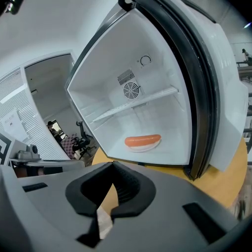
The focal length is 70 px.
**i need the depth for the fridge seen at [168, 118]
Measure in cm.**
Its depth is about 35.5 centimetres.

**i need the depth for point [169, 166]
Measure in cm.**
Its depth is about 22.9 centimetres.

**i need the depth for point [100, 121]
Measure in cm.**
Its depth is about 38.8 centimetres.

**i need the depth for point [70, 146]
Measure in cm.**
Its depth is about 208.6 centimetres.

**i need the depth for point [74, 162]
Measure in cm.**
Its depth is about 11.2 centimetres.

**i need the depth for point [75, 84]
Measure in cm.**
Its depth is about 25.5 centimetres.

